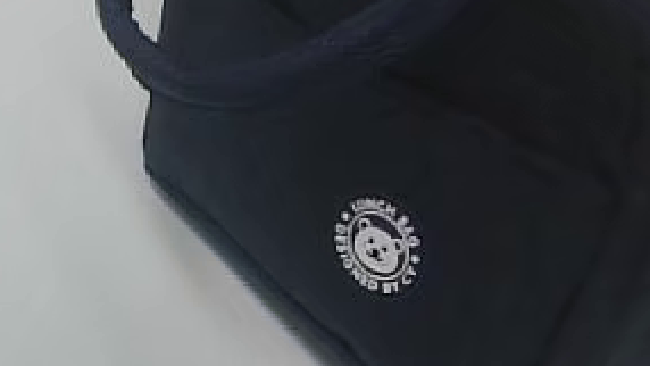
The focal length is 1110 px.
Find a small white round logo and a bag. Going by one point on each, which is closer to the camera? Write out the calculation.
Small white round logo: pixel (378, 242), depth ~ 37.4 cm
Bag: pixel (485, 30), depth ~ 30.0 cm
Depths: 30.0 < 37.4
Closer: bag
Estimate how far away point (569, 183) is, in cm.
31.1
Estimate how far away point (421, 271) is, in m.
0.37
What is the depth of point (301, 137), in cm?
37.3
